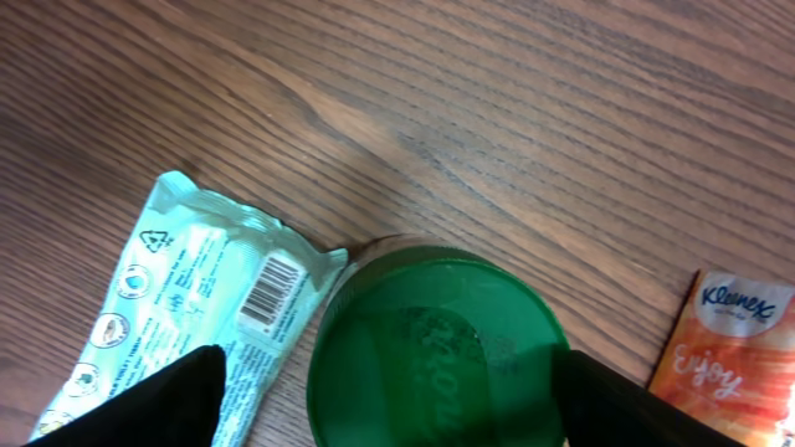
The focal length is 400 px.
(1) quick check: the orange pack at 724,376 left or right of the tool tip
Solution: Right.
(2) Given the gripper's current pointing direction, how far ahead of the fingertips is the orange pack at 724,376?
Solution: 4.5 centimetres.
